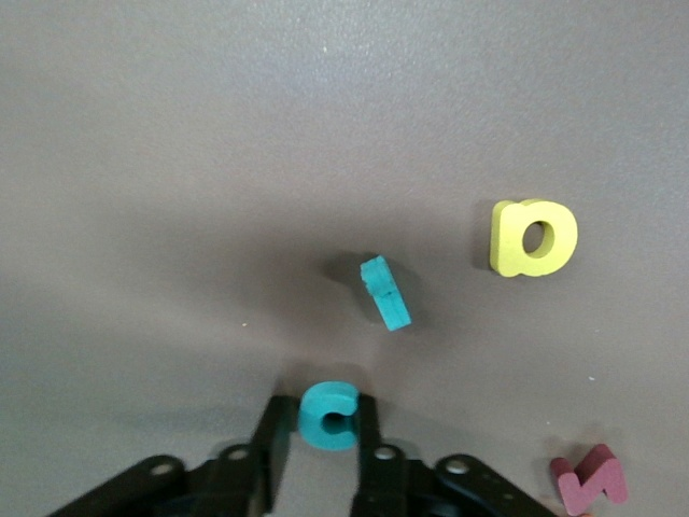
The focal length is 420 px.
Tell me the distance from the camera to the surface at 366,263.
134 millimeters

What's the length of the vector from the surface at 150,353 to the surface at 259,253?
56 millimeters

What depth does the camera see the surface at 478,241 at?
136 millimeters

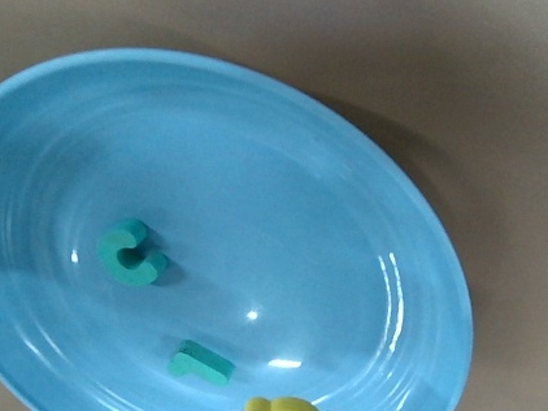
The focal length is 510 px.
Tell me the distance from the camera to the surface at 314,5.
147 millimeters

What's the length of the vector from the surface at 39,143 to the surface at 388,139?
117 millimeters

What depth does the camera see the surface at 212,202 at?
180 millimeters

